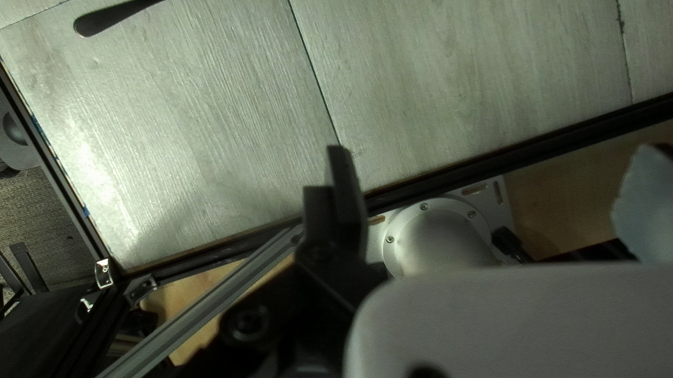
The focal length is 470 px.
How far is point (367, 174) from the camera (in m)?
0.537
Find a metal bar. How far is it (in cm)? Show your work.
Position in the image: (18, 247)
Opposite edges: (15, 243), (41, 291)
Apparent span = √((41 - 15)² + (291 - 243)²) = 55 px
Actual span ≈ 19.7 cm
Distance from the camera = focal length × actual span / apparent span = 470 × 19.7 / 55 = 168.3 cm
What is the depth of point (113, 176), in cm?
54.5
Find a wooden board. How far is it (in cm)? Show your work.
Position in the image: (176, 103)
Opposite edges: (60, 159), (305, 56)
Apparent span = √((305 - 60)² + (159 - 56)²) = 266 px
Actual span ≈ 30.2 cm
Distance from the camera = focal length × actual span / apparent span = 470 × 30.2 / 266 = 53.4 cm
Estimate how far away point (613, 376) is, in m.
0.066
